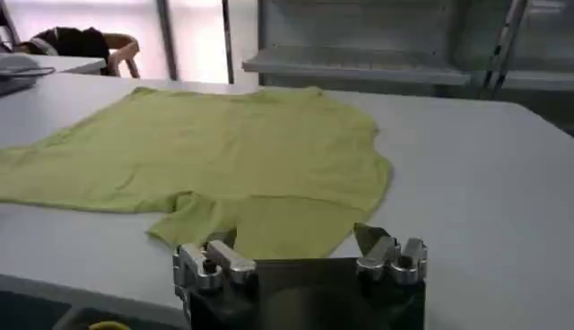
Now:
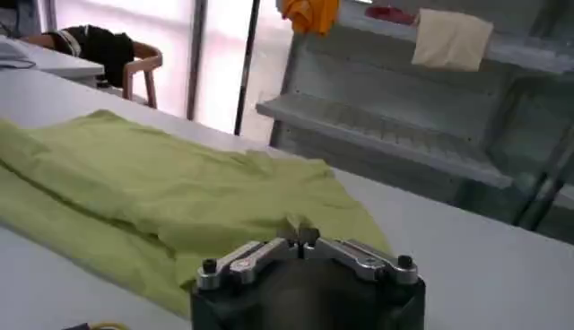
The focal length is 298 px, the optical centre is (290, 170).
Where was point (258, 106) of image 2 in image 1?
[244, 64]
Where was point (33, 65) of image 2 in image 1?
[54, 70]
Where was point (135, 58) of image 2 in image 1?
[111, 50]
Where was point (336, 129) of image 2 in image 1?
[317, 69]
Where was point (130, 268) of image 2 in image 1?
[226, 155]
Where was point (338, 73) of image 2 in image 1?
[306, 19]
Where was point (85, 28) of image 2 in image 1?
[54, 31]
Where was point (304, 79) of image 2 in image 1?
[276, 32]
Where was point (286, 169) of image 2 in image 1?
[291, 96]
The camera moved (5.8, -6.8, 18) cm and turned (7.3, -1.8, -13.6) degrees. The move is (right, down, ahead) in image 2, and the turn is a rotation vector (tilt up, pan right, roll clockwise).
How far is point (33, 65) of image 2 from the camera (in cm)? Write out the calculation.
In image 1: (54, 70)
Lens distortion: small
With the camera's turn undone = (54, 70) rotated by (-7.3, 1.8, 13.6) degrees = (102, 65)
Shift in x = 102 - 33 = 69 px
Pixels from centre = 102 - 290 = -188 px
Depth = (focal length × move right - pixels from centre × move ahead) / shift = (298 × 5.8 - (-188) × 18) / 69 = (1728.4 - (-3384)) / 69 = 5112.4 / 69 = 74.1 cm
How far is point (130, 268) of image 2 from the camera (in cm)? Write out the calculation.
In image 1: (226, 155)
Lens distortion: small
With the camera's turn undone = (226, 155) rotated by (-7.3, 1.8, 13.6) degrees = (237, 179)
Shift in x = 237 - 130 = 107 px
Pixels from centre = 237 - 290 = -53 px
Depth = (focal length × move right - pixels from centre × move ahead) / shift = (298 × 5.8 - (-53) × 18) / 107 = (1728.4 - (-954)) / 107 = 2682.4 / 107 = 25.1 cm
